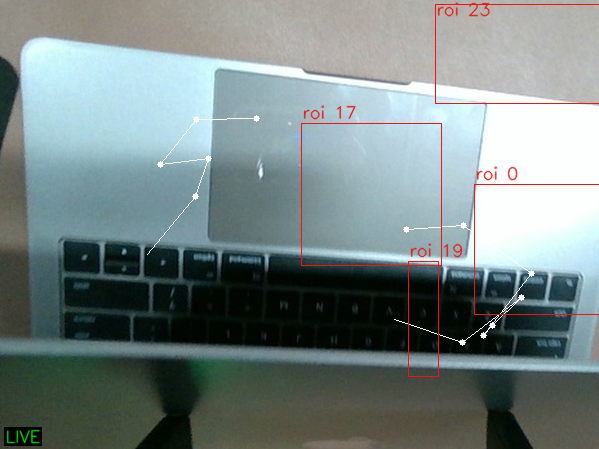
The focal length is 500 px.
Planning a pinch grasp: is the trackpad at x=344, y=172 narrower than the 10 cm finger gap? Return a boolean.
True
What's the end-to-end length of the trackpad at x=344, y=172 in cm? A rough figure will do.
About 13 cm
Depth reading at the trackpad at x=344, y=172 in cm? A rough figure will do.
About 25 cm
